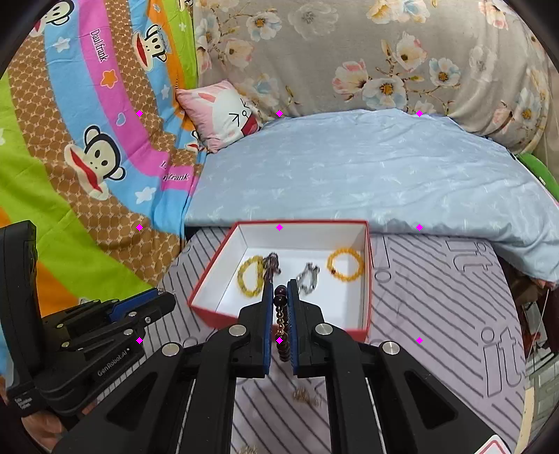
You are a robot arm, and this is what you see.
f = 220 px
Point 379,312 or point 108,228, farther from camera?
point 108,228
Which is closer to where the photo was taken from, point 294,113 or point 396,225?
point 396,225
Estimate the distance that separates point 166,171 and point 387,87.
about 100.1cm
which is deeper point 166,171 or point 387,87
point 387,87
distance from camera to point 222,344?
about 6.7cm
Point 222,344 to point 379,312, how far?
about 26.0cm
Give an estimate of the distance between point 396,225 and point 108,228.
about 60.1cm
